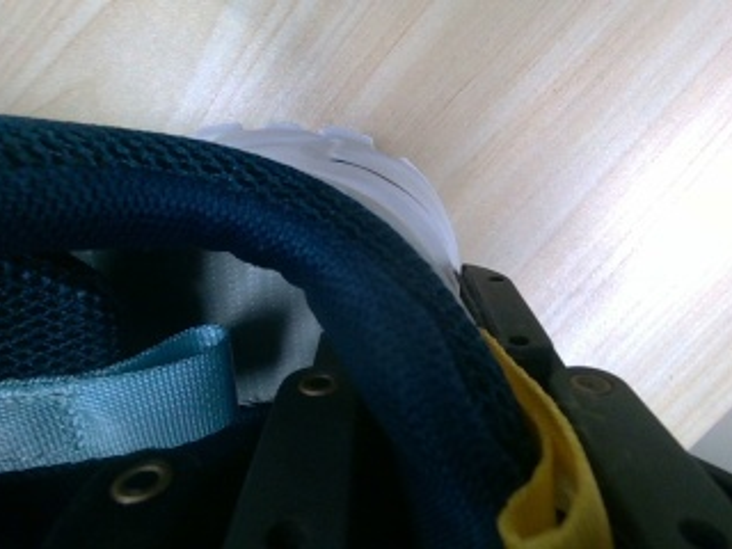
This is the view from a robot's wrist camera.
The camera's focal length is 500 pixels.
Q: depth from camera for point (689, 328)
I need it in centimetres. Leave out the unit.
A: 18.6
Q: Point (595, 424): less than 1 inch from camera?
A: no
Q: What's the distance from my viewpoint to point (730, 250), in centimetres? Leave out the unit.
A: 18.0
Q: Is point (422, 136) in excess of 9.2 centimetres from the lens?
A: yes
